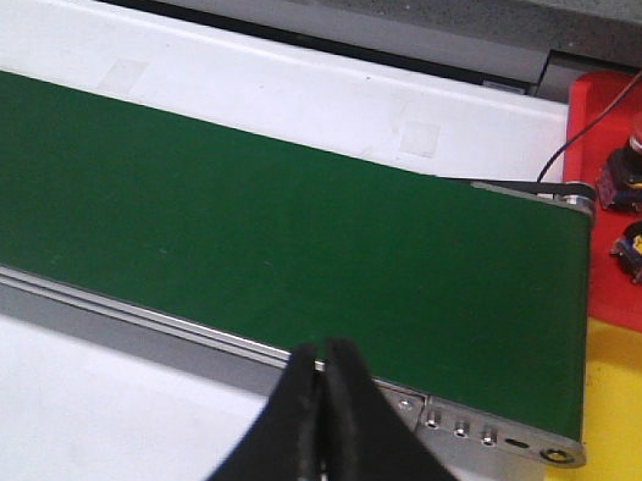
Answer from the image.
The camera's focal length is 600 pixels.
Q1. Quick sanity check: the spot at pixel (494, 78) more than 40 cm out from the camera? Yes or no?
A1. Yes

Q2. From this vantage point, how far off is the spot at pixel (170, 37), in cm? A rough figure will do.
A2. 59

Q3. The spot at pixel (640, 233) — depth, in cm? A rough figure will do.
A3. 41

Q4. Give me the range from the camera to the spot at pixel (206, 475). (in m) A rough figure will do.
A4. 0.35

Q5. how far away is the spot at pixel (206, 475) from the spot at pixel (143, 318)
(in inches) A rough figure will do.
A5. 4

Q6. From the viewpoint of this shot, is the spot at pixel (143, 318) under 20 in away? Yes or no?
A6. Yes

